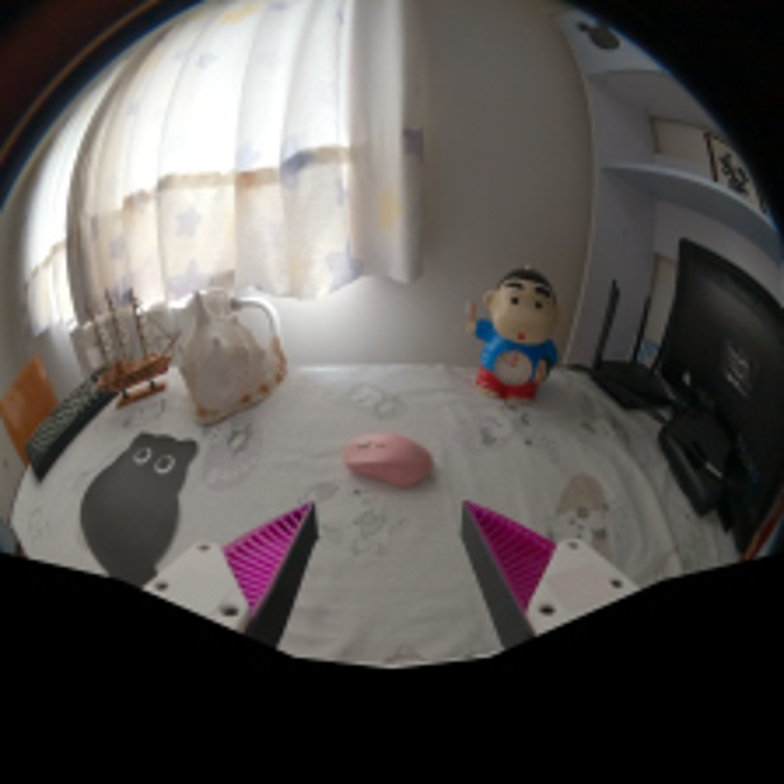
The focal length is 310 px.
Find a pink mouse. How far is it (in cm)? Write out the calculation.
Location: (390, 460)
Opposite edges: (344, 462), (432, 462)
Apparent size = 432 - 344 = 88 px
Physical size: about 10.7 cm
Distance = focal length * physical size / apparent size = 310 * 10.7 / 88 = 37.7 cm
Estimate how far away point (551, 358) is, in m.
0.466
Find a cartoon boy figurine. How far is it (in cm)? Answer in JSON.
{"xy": [519, 341], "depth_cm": 44.0}
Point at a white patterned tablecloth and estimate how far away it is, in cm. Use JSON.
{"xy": [386, 561], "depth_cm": 27.7}
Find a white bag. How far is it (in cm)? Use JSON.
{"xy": [229, 351], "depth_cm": 42.0}
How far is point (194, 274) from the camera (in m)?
0.647
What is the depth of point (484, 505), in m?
0.338
